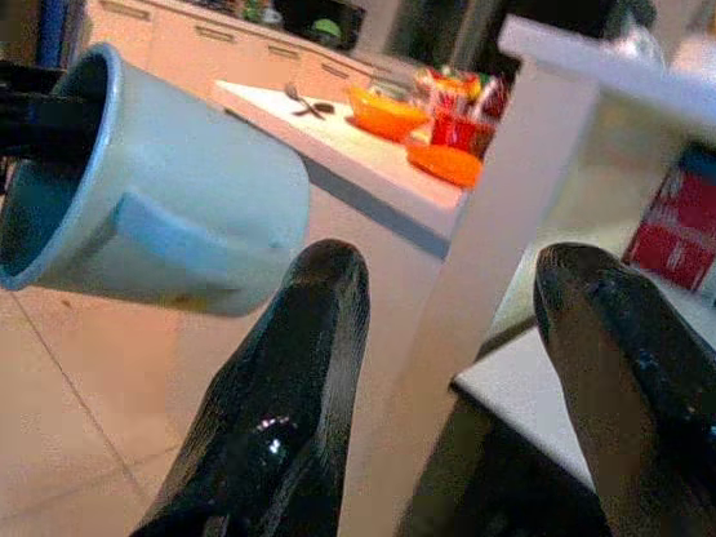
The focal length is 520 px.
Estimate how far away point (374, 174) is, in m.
0.671
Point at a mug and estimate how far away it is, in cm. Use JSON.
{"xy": [154, 195], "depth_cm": 17.0}
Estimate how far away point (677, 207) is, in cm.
94.8
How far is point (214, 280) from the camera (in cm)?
19.3
